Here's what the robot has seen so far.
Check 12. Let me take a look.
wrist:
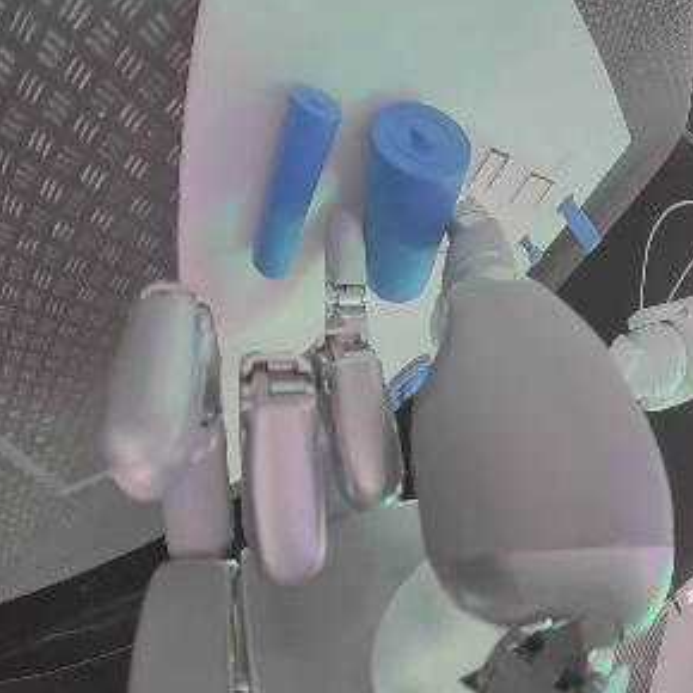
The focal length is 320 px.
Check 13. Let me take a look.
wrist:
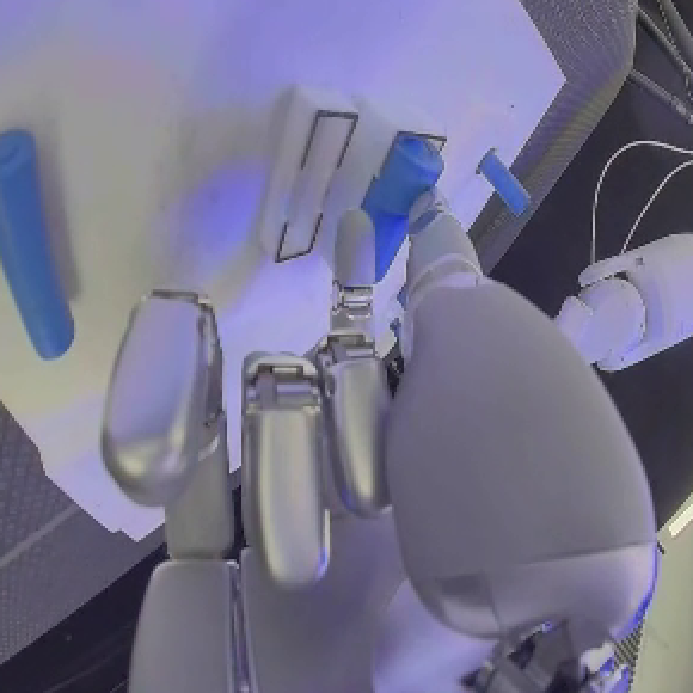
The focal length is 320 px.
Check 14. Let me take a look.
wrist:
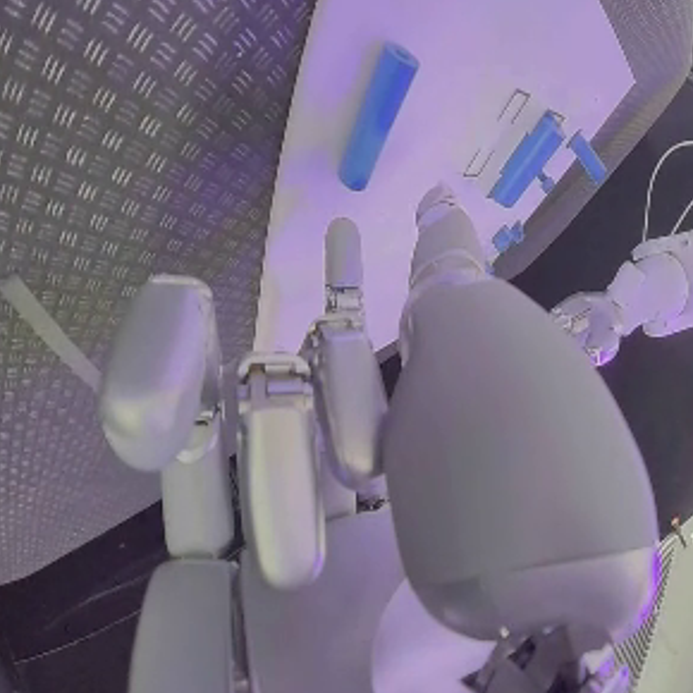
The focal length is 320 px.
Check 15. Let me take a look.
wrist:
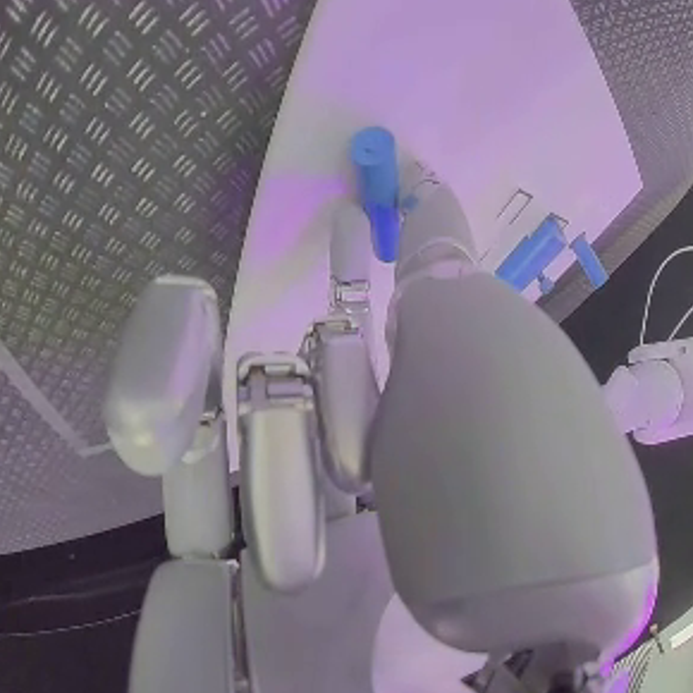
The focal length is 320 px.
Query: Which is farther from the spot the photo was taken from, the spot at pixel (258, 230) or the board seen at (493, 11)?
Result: The spot at pixel (258, 230).
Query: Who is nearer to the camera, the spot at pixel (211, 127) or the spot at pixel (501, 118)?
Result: The spot at pixel (211, 127).
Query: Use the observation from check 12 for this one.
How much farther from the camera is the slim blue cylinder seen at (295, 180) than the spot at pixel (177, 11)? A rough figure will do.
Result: About 0.03 metres.
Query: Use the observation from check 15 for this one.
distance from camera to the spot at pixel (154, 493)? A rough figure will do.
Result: About 0.28 metres.
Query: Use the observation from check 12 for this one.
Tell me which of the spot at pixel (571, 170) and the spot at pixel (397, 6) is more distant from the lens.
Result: The spot at pixel (571, 170).
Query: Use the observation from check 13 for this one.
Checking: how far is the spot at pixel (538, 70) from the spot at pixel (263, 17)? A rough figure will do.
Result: About 0.21 metres.
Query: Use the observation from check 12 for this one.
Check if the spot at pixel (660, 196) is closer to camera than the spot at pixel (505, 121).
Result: No.
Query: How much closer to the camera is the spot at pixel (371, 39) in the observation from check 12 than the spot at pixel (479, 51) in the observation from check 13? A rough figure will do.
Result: 0.05 metres.
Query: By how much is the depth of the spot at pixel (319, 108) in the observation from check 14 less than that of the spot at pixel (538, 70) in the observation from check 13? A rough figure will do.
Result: 0.07 metres.
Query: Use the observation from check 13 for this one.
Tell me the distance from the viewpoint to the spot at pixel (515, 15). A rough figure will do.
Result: About 0.12 metres.
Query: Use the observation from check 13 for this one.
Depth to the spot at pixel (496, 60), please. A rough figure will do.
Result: About 0.14 metres.
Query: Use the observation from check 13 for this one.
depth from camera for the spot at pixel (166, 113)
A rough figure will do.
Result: About 0.07 metres.
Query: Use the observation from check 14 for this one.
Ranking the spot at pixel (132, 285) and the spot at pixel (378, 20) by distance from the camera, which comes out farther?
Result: The spot at pixel (132, 285).
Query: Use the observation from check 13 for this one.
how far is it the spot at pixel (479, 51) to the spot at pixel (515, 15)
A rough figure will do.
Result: About 0.03 metres.
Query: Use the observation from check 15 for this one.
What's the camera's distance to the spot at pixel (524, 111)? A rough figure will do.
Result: About 0.11 metres.
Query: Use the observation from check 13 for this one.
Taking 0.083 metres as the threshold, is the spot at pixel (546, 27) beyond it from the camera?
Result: Yes.
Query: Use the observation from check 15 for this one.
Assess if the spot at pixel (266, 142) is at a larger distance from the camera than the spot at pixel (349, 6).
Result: Yes.
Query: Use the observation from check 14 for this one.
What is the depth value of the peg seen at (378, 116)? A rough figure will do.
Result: About 0.11 metres.
